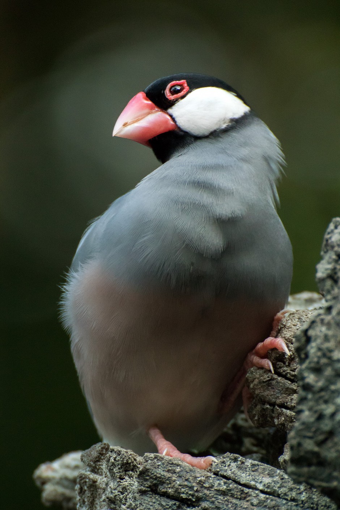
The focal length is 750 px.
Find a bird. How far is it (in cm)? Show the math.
Location: (181, 272)
Edges: (144, 452), (217, 79)
Span in the image = √((217 − 144)² + (452 − 79)²) = 380 px
Physical span ≈ 10.5 cm
Distance from the camera = focal length × physical span ÷ span in the image = 750 × 10.5 ÷ 380 = 20.7 cm
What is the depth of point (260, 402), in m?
0.199
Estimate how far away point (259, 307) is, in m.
0.205
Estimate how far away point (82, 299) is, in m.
0.213
